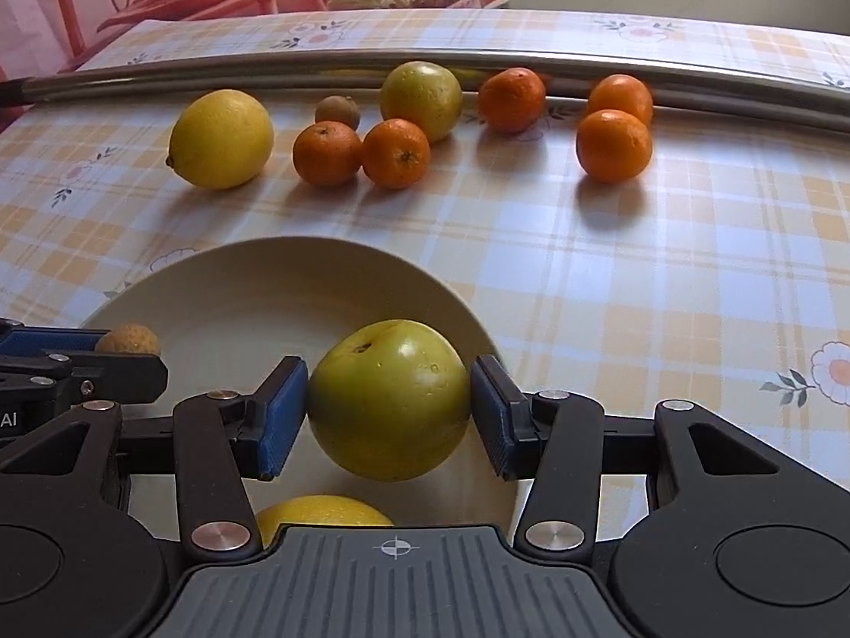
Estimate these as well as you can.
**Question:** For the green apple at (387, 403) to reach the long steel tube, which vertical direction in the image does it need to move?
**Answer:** up

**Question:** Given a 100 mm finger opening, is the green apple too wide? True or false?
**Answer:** False

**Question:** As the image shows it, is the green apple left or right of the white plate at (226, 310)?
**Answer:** right

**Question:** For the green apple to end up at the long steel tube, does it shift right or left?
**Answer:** right

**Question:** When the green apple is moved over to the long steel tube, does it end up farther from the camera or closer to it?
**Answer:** farther

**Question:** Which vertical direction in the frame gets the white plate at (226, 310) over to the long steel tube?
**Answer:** up

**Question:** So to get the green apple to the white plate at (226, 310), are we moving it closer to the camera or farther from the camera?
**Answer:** farther

